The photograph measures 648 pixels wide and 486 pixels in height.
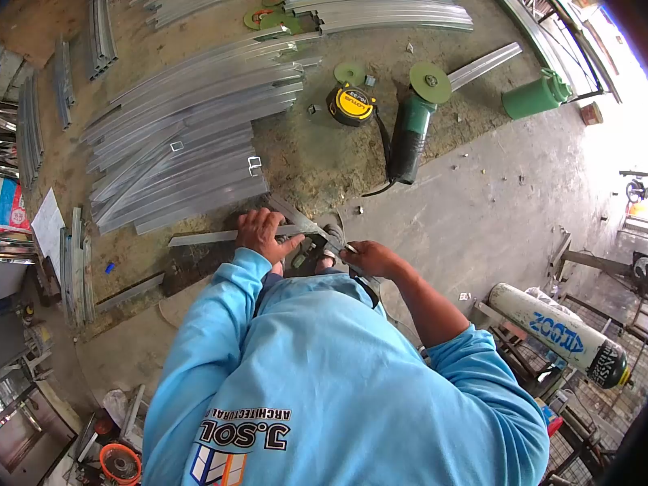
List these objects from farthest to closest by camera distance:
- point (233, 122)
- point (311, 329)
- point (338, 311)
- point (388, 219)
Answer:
point (388, 219), point (233, 122), point (338, 311), point (311, 329)

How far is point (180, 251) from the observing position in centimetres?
50.7

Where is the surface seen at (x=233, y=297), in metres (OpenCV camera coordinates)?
(-0.150, 0.092, 0.391)

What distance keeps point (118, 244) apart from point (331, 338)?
58.4cm

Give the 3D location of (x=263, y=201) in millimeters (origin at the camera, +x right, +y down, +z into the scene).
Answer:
(-129, -88, 514)

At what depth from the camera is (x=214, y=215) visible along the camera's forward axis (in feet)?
1.657

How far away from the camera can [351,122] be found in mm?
470

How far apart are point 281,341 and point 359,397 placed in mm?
122

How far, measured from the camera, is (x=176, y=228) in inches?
19.67

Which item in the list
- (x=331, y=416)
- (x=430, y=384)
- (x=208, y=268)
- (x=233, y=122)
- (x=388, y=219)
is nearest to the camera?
(x=331, y=416)

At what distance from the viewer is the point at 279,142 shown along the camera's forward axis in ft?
1.624

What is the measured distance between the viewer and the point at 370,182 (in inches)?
20.82

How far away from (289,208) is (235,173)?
0.136 meters

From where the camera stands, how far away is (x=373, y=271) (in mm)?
472

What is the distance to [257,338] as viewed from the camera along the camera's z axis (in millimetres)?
312

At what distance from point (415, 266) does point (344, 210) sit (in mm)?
528

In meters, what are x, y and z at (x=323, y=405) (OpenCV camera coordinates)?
(0.003, 0.159, 0.208)

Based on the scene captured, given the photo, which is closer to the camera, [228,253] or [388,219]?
[228,253]

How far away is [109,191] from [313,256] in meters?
0.919

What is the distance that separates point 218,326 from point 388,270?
0.310m

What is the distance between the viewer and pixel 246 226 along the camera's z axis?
0.468 m

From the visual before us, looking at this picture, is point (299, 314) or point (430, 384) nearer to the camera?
point (430, 384)
